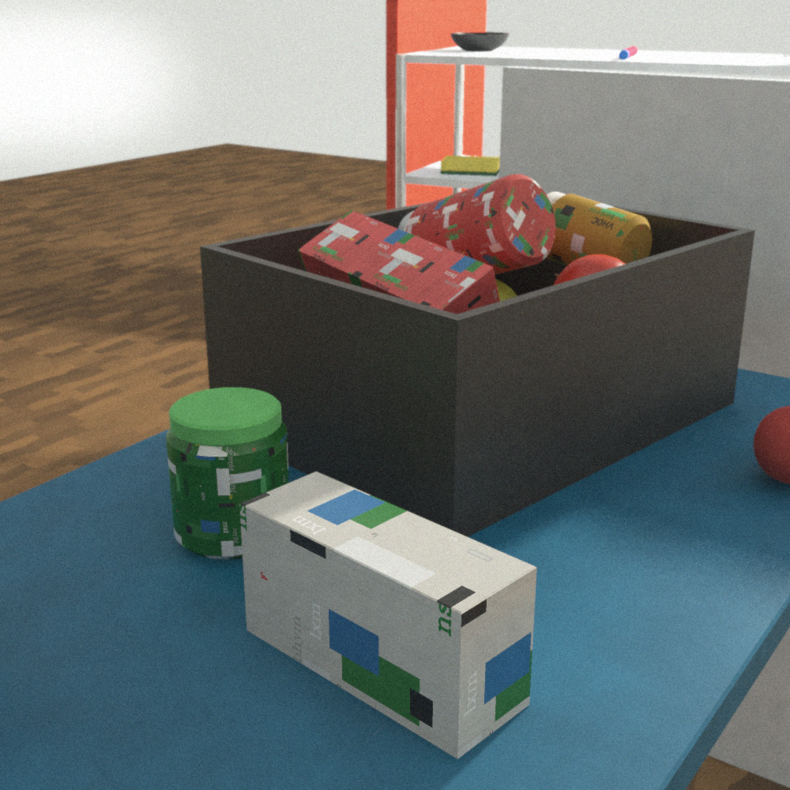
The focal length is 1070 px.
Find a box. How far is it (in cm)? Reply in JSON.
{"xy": [391, 607], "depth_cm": 56.7}
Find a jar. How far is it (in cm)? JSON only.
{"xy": [490, 223], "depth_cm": 92.7}
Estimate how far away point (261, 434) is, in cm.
73.3
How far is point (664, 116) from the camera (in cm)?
124.9
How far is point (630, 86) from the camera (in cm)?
126.2
